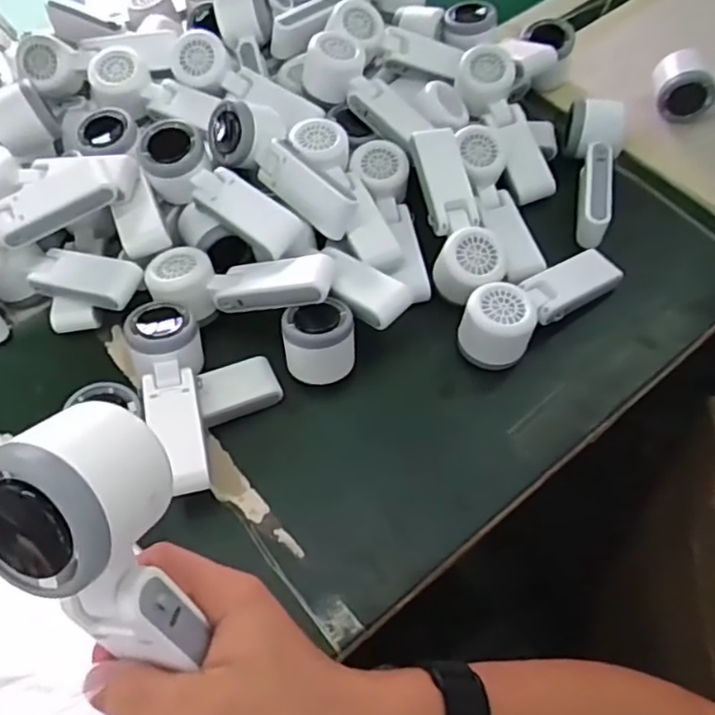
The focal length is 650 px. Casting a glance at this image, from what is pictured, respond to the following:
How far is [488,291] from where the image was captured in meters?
0.55

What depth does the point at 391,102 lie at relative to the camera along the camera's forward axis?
65.5cm

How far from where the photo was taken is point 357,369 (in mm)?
563

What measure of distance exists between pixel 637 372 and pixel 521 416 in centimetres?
10.9

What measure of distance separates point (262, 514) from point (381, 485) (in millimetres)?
98

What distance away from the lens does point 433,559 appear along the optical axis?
48.3 cm

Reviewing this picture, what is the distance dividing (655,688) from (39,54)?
0.76 m

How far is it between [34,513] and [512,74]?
610mm

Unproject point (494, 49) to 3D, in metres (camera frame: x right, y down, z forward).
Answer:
(0.137, -0.308, 0.659)

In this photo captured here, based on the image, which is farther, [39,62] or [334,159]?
[39,62]

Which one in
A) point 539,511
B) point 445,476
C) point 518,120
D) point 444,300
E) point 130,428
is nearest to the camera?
point 130,428

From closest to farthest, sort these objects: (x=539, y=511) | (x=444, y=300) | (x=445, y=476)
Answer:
1. (x=445, y=476)
2. (x=444, y=300)
3. (x=539, y=511)

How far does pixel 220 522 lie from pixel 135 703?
0.24 meters

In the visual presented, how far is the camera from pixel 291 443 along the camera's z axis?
539 millimetres

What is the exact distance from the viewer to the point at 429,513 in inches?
20.28

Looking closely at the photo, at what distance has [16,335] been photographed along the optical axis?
58.2 cm

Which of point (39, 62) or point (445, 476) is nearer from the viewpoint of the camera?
point (445, 476)

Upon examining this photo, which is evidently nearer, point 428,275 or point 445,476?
point 445,476

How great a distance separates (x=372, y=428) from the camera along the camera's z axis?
21.66 inches

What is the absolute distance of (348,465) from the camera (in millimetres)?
537

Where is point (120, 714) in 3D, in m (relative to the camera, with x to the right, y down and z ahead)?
(-0.097, 0.146, 0.264)

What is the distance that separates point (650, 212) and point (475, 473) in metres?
0.33

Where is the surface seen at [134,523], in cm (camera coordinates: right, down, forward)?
(-8.8, 6.6, 25.7)
